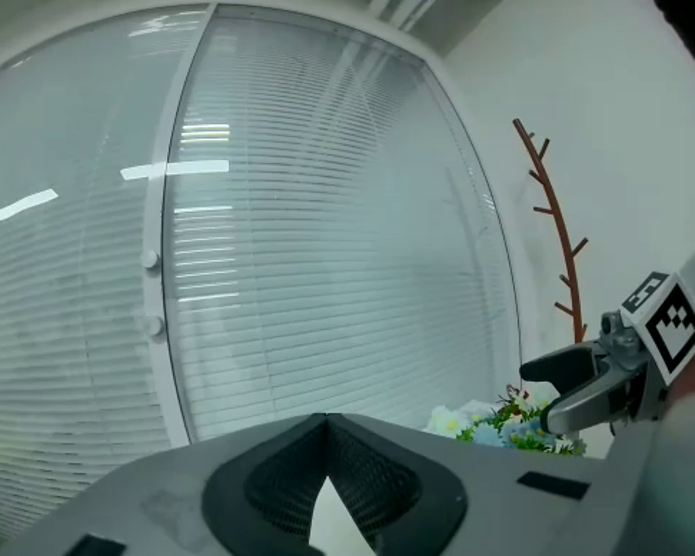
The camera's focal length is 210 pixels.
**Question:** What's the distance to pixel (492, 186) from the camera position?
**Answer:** 0.732 m

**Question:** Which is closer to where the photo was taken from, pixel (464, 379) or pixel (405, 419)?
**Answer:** Pixel (405, 419)

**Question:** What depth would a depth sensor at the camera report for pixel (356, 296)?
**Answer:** 0.421 m

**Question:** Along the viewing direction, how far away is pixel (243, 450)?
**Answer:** 0.055 m

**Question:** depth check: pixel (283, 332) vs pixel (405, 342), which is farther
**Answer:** Pixel (405, 342)

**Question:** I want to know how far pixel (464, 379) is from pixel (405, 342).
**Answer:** 0.246 m

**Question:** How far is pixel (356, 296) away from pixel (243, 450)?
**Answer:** 0.371 m

